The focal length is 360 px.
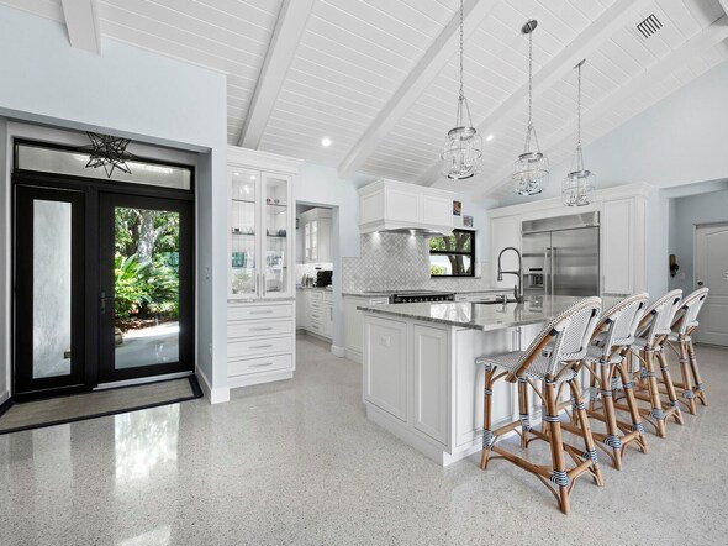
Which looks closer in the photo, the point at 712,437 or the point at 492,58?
the point at 712,437

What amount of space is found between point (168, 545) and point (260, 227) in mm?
2854

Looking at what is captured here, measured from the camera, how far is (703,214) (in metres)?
5.64

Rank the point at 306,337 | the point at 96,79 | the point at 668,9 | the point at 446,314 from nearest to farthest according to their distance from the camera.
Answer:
1. the point at 446,314
2. the point at 96,79
3. the point at 668,9
4. the point at 306,337

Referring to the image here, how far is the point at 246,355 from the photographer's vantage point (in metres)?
3.75

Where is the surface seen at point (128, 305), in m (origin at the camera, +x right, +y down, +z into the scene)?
(-2.48, 0.35, 3.89)

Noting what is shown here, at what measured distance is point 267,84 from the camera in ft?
11.2

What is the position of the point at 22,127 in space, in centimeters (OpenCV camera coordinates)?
(-302, -128, 331)

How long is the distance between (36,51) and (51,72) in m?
0.15

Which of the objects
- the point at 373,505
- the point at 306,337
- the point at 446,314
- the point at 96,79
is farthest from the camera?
the point at 306,337

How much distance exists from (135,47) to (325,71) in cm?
158

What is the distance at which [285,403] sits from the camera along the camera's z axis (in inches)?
130

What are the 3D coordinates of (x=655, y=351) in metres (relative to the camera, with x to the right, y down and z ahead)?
(2.24, 0.60, 2.69)

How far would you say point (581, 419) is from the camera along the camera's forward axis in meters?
1.97

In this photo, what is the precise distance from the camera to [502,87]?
4178 millimetres

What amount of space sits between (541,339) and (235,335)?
2.94 meters

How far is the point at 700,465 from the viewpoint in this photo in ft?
7.00

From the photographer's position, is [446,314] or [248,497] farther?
[446,314]

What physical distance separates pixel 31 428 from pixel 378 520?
277 cm

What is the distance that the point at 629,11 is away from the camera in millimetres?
3300

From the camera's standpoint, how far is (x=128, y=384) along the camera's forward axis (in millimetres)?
3813

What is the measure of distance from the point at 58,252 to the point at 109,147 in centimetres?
112

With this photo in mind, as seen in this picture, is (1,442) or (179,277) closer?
(1,442)
